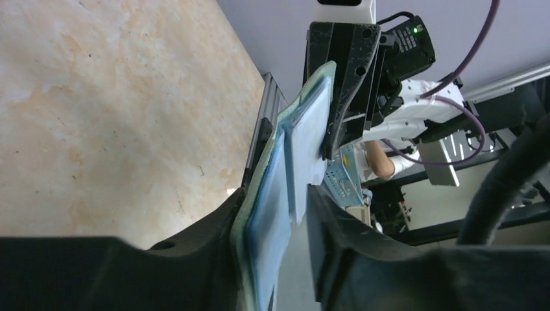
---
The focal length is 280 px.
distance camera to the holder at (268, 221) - 0.120 m
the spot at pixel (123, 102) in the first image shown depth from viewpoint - 0.294 m
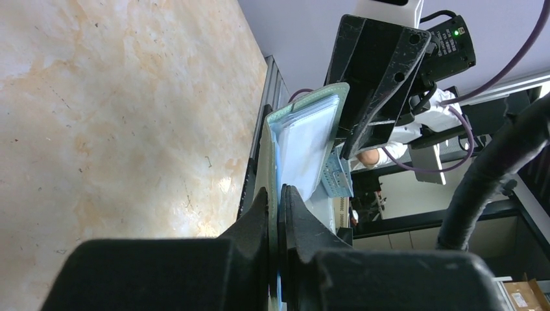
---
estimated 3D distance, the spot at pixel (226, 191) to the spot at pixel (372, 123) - 0.215 m
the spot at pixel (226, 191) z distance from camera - 0.375 m
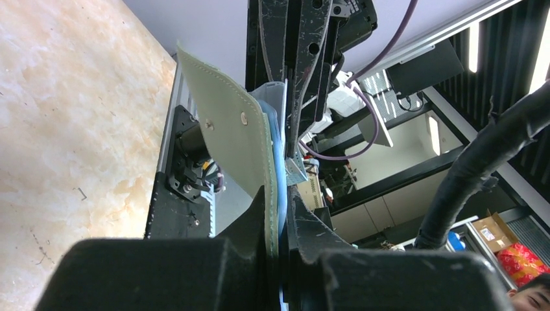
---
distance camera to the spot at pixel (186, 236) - 0.387 m
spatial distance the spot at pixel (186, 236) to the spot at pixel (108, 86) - 0.234 m
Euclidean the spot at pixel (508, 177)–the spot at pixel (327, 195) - 2.225 m
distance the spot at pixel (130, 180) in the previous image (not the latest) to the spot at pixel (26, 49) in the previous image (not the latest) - 0.111 m
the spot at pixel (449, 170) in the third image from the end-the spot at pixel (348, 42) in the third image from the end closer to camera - the spot at pixel (348, 42) in the third image from the end
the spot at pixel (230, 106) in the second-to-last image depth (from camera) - 0.445 m
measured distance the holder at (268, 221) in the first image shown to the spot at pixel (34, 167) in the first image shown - 0.193 m
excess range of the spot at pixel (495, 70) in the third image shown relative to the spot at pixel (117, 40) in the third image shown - 2.640 m
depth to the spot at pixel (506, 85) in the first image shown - 0.753 m
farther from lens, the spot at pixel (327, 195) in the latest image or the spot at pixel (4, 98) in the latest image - the spot at pixel (327, 195) in the latest image
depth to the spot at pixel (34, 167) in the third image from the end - 0.202 m
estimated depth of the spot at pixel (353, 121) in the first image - 0.261 m
